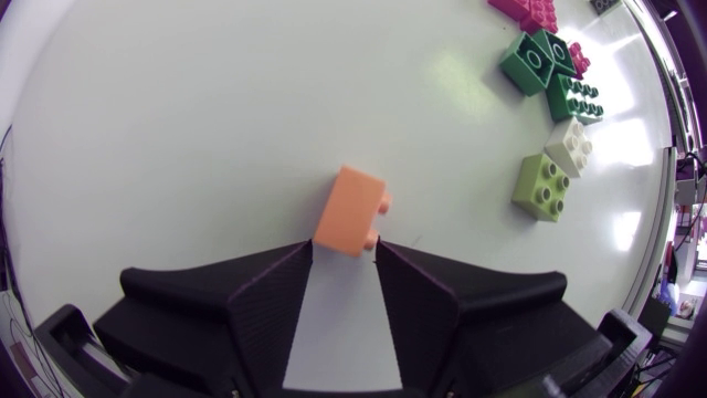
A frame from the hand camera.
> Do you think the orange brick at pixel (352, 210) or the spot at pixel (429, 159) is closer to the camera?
Should be the orange brick at pixel (352, 210).
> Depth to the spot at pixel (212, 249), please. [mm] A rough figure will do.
The spot at pixel (212, 249) sits about 121 millimeters away.
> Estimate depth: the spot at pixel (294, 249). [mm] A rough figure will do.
Somewhere near 88 millimeters.
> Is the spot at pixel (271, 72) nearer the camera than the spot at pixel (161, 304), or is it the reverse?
That would be the spot at pixel (161, 304).
